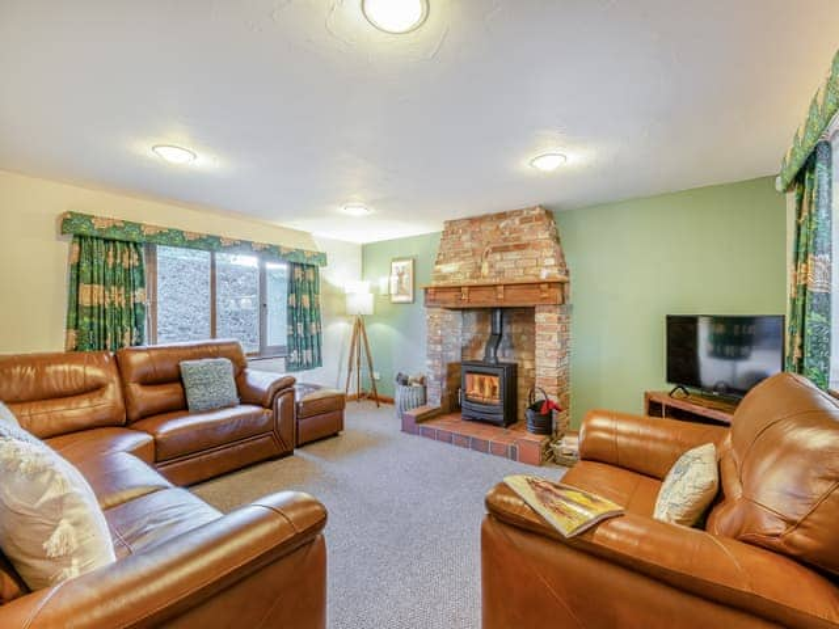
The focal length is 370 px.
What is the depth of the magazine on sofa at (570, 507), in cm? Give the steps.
Endpoints: (504, 477), (620, 515)
Actual size ~ 37.0 cm
Size in the image = sqrt((620 - 504)**2 + (515 - 477)**2) = 122 px
Distance from the camera = focal length * actual size / size in the image = 370 * 37.0 / 122 = 112.2 cm
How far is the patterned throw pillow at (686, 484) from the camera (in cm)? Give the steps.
Endpoints: (714, 443), (670, 523)
Actual size ~ 31.9 cm
Size in the image = sqrt((714 - 670)**2 + (523 - 443)**2) = 91 px
Distance from the camera = focal length * actual size / size in the image = 370 * 31.9 / 91 = 129.7 cm
